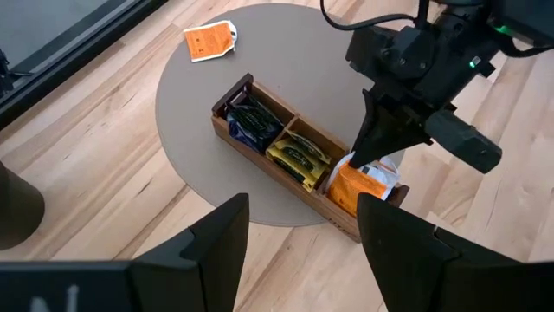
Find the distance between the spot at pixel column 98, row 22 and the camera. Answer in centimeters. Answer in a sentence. Seen from the camera, the spot at pixel column 98, row 22 lies at a depth of 146.7 centimeters.
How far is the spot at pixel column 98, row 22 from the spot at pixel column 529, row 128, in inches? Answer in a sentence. The distance of the spot at pixel column 98, row 22 from the spot at pixel column 529, row 128 is about 72.1 inches.
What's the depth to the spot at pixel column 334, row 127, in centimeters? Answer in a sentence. The spot at pixel column 334, row 127 appears at a camera distance of 41.2 centimeters.
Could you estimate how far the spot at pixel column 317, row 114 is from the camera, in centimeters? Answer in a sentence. In camera coordinates, the spot at pixel column 317, row 114 has a depth of 41.7 centimeters.
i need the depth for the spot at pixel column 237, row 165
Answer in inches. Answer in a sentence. Relative to the camera, the spot at pixel column 237, row 165 sits at a depth of 14.9 inches.
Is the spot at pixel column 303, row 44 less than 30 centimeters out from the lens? No.
